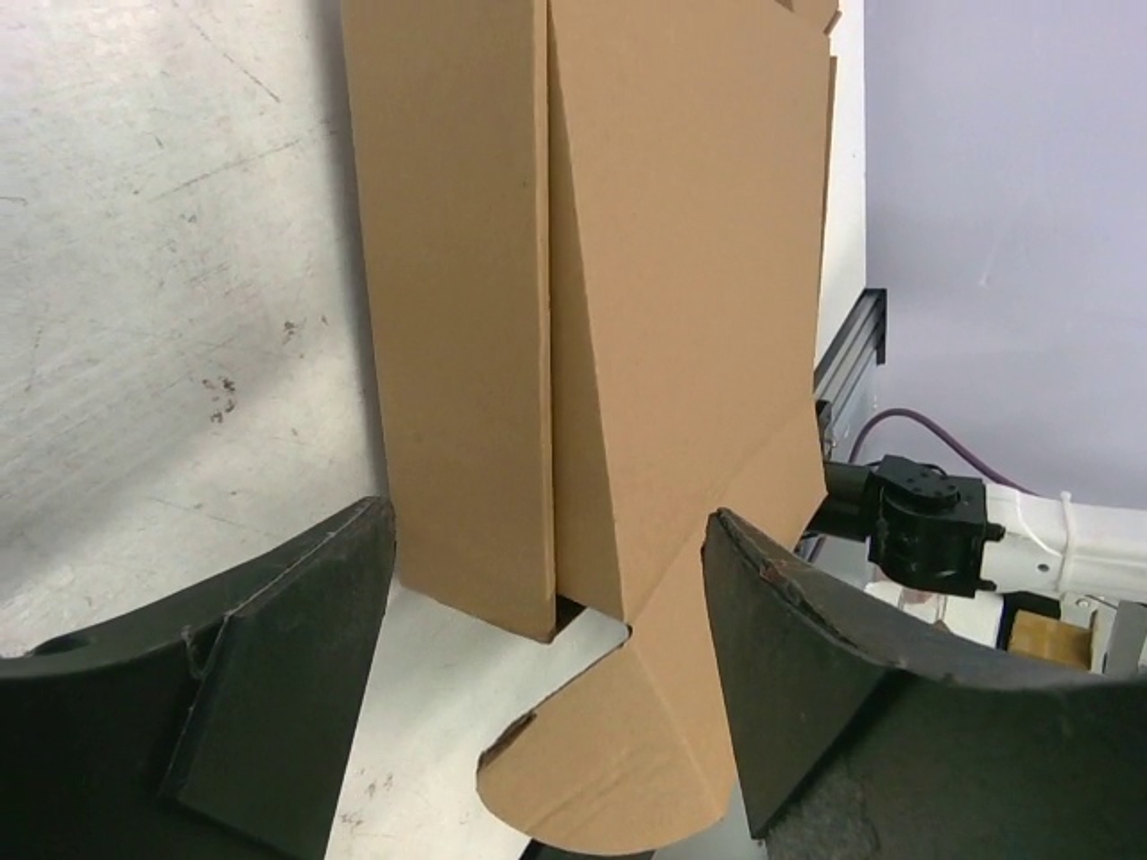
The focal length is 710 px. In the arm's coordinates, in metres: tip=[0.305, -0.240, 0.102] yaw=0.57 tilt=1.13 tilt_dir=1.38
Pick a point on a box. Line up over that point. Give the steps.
Box: at (592, 174)
Going straight down, the gripper lands at: (294, 464)
Gap right in the picture: about 0.028 m
Gap up in the picture: about 0.076 m
Picture right, in the arm's axes = (cos(yaw), sin(yaw)) = (cos(0.57), sin(0.57)) = (0.842, 0.540)
Picture up, in the arm's axes = (-sin(yaw), cos(yaw)) = (-0.540, 0.842)
Move = gap right * picture right + gap up * picture up = 0.028 * (0.842, 0.540) + 0.076 * (-0.540, 0.842) = (-0.017, 0.079) m
New position = tip + move = (0.305, -0.240) + (-0.017, 0.079) = (0.288, -0.161) m
Length of the move = sqrt((-0.017)^2 + 0.079^2) = 0.081 m
Already lined up (within 0.02 m)? 0.081 >= 0.02, so no
